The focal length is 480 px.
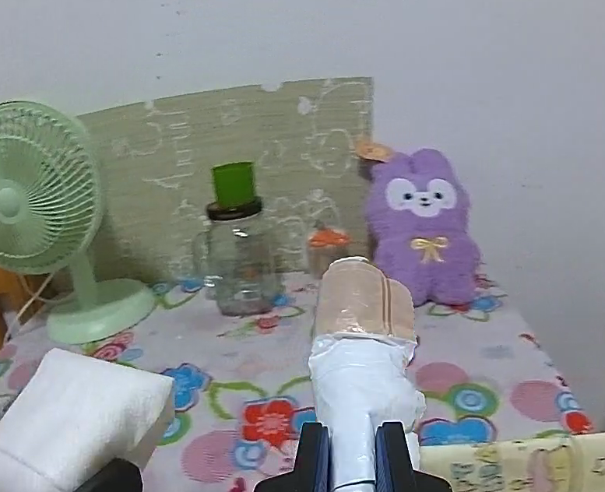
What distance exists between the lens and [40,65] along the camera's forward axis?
643mm

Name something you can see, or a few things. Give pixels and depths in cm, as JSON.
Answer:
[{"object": "plastic-wrapped beige roll", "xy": [365, 345], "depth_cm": 14.4}]

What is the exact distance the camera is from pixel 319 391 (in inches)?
5.34

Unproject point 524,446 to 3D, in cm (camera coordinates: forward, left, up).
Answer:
(21.1, -11.3, -10.1)

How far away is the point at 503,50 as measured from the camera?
2.004 ft

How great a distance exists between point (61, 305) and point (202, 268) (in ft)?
0.753

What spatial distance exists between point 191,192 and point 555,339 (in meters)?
0.655

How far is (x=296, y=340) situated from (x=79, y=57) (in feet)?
1.760

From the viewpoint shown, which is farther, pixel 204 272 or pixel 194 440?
pixel 204 272

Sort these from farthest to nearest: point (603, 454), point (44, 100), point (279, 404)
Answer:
1. point (44, 100)
2. point (279, 404)
3. point (603, 454)

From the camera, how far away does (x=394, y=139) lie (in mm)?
666

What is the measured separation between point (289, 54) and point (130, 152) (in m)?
0.274

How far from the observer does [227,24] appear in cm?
62.4

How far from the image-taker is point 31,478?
11.2 cm

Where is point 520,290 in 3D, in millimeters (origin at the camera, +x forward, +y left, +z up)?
(722, -354, -66)

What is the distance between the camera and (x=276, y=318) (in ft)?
1.934

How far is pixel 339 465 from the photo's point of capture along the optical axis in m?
0.109

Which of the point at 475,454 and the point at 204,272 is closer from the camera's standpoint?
the point at 475,454
